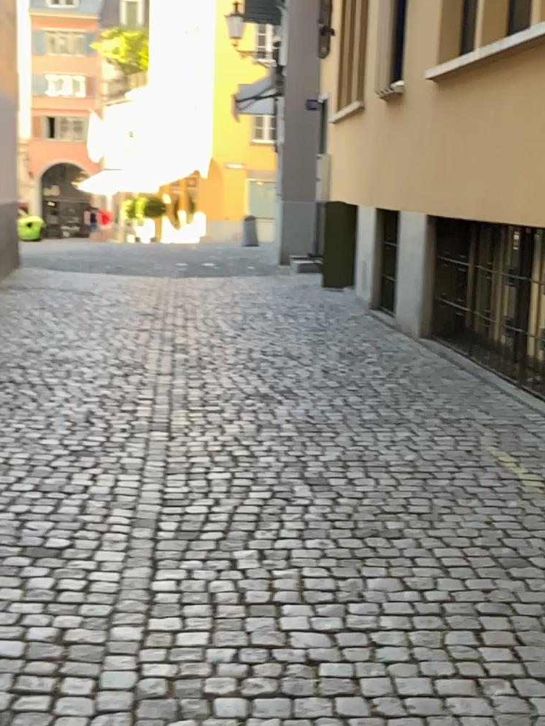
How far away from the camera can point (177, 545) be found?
4030 mm

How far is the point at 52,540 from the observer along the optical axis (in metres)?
4.04

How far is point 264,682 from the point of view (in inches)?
117

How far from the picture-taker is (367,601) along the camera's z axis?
3536mm

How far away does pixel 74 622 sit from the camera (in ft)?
10.9

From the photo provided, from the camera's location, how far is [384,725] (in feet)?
8.97

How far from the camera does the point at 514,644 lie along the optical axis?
3212mm
